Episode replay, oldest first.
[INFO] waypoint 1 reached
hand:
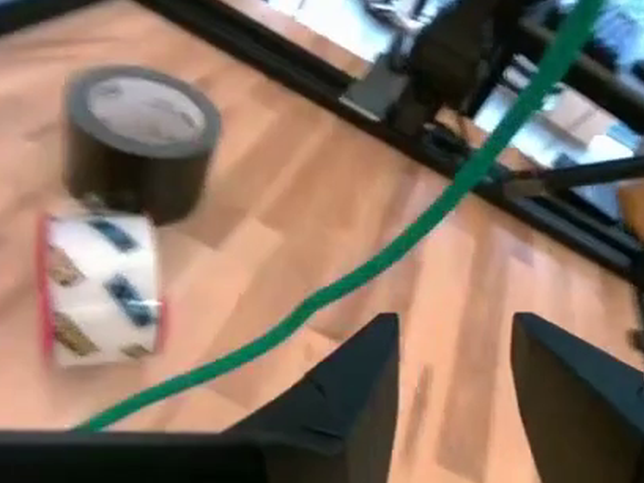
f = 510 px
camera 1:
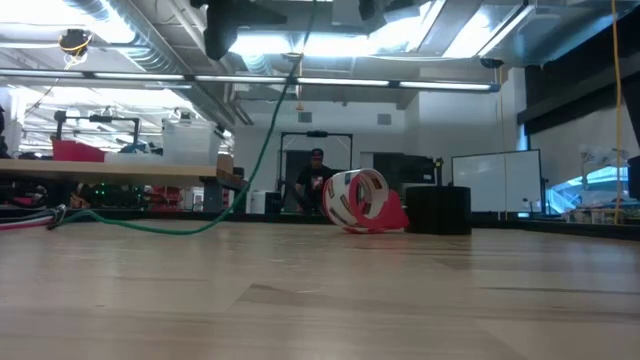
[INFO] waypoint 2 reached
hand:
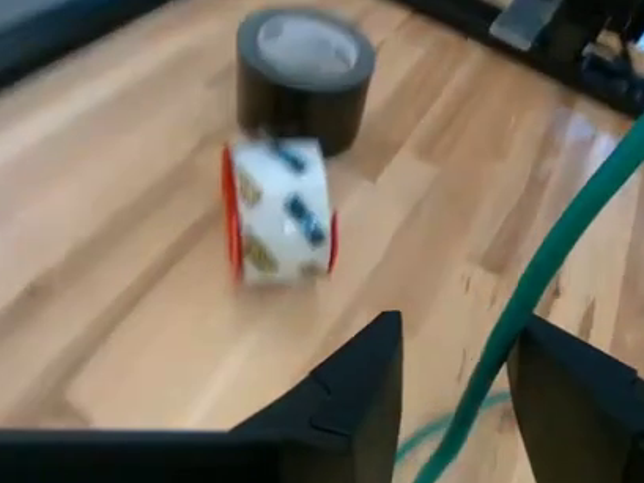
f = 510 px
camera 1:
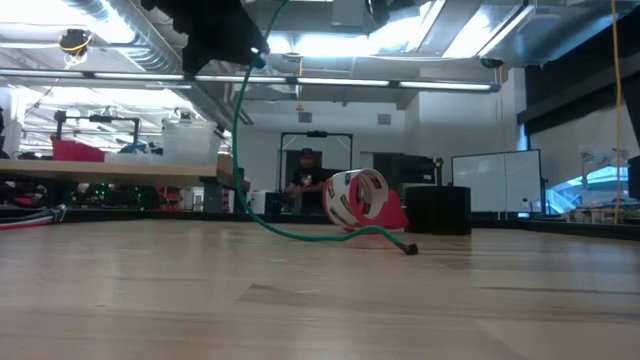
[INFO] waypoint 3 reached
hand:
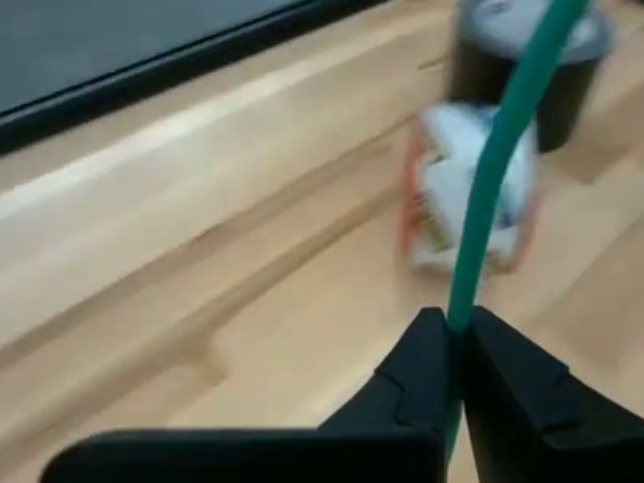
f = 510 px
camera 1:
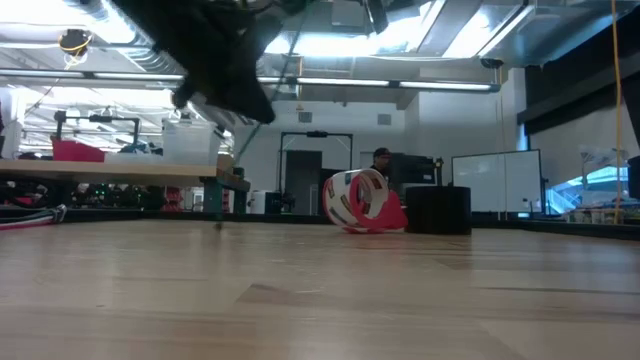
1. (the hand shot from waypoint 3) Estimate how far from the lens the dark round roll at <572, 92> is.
12.2 inches
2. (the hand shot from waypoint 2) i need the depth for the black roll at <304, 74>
14.9 inches
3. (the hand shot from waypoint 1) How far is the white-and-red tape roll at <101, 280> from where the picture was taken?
11.0 inches
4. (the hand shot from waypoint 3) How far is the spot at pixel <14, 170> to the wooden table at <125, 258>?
4.4 inches
